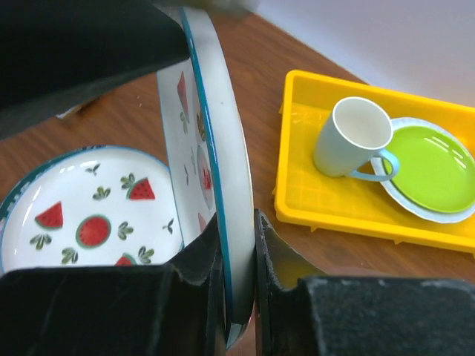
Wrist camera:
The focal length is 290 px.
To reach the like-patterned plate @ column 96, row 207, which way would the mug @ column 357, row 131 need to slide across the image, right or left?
left

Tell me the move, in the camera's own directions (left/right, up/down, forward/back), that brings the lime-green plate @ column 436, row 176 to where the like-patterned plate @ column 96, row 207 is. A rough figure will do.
left: 47 centimeters, down: 4 centimeters, back: 9 centimeters

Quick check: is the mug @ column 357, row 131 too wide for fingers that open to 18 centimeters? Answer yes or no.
no

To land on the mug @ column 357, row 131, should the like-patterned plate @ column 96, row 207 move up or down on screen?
up

